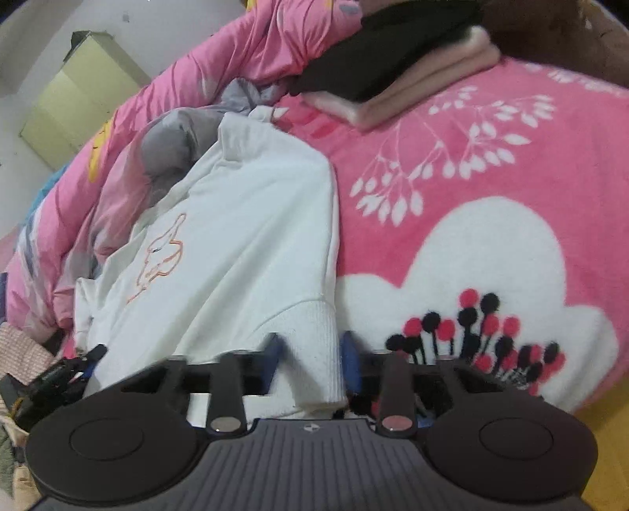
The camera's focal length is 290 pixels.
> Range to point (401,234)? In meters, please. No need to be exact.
Around 0.18 m.
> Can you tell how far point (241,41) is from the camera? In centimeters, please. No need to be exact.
Around 50 cm.
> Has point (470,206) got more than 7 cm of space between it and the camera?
Yes.
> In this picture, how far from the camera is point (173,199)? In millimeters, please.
Around 524 mm.
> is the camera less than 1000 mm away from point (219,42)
Yes.
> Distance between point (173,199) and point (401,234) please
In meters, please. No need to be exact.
Around 0.49 m.
